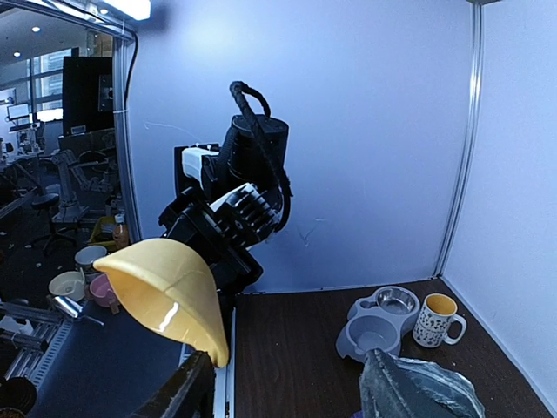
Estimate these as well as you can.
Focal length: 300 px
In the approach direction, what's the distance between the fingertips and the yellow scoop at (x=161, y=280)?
0.8 inches
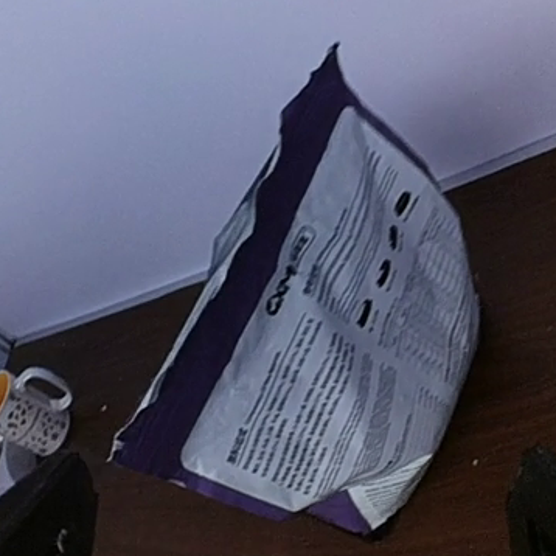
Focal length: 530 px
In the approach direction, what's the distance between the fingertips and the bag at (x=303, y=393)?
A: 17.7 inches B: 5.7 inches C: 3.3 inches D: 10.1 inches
B
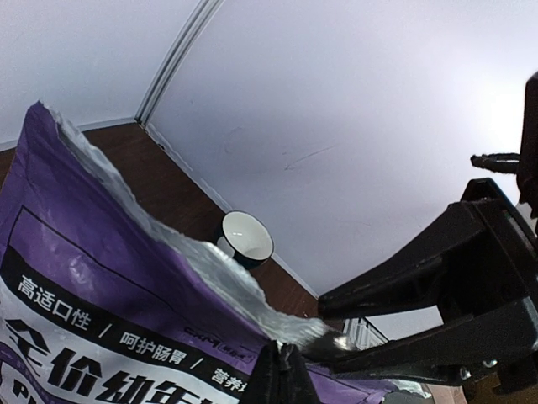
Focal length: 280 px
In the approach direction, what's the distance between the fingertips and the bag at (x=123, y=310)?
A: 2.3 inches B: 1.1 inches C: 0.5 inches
C
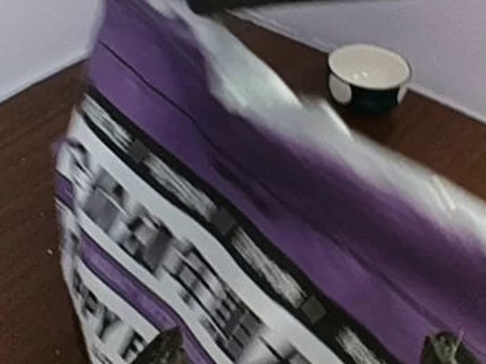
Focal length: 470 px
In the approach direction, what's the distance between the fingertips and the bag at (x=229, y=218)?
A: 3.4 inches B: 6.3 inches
A
